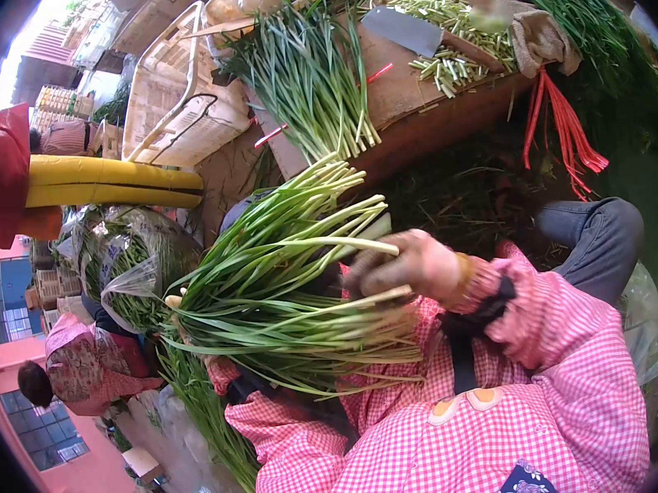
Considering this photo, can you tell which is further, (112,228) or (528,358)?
(112,228)

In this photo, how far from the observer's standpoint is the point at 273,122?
0.470m

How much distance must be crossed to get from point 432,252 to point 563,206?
1.207 feet

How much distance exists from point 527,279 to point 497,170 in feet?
1.565

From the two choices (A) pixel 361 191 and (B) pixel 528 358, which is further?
(A) pixel 361 191

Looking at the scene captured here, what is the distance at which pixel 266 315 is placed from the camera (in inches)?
11.01

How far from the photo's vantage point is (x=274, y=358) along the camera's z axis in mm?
299

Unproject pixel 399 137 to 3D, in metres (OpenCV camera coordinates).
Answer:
(0.136, -0.214, 0.448)

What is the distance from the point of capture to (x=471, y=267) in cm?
22.0

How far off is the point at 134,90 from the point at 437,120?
1.193m

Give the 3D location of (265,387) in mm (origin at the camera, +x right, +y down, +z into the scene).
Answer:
(-88, 193, 301)

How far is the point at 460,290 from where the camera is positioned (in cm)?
22.0

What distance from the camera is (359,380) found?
32.1 centimetres

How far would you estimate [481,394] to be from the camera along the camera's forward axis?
0.178 meters

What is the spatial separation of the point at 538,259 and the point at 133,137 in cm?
149.5

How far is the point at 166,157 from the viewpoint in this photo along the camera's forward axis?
2.655 feet

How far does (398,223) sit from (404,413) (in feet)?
1.603

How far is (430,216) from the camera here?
1.877ft

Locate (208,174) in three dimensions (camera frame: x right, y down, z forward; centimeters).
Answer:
(-51.6, -30.6, 96.1)

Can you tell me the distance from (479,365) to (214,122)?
2.998 feet

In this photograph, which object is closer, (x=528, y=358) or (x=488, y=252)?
(x=528, y=358)
